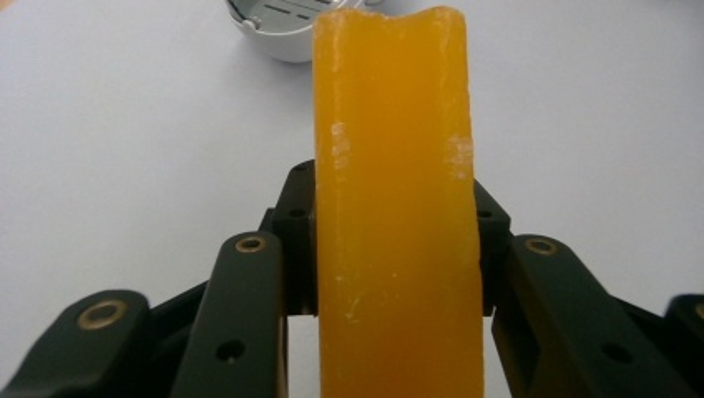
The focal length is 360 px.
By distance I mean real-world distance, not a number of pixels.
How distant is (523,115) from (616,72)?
7.9 centimetres

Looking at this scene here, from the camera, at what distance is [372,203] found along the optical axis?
7.6 centimetres

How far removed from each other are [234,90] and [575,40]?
25.2 centimetres

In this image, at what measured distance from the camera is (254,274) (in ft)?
0.221

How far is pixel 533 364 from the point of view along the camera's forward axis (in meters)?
0.067

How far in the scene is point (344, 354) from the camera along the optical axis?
0.073 m

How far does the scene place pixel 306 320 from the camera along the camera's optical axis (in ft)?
0.685

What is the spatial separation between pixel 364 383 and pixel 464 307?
2.6 centimetres

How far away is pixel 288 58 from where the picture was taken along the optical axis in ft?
0.768

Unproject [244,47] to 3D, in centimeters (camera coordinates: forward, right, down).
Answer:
(27.0, -8.1, -11.4)

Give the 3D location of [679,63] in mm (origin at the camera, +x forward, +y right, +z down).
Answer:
(257, 235, -97)

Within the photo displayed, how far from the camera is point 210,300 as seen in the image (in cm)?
6.0

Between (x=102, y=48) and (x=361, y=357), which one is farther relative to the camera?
(x=102, y=48)

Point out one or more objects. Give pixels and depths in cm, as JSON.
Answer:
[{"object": "orange soap bar", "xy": [396, 206], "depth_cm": 7.7}]

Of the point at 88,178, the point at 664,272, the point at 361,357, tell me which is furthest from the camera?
the point at 88,178

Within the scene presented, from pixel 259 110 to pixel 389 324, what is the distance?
8.34 inches

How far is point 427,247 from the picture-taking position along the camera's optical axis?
0.076 m
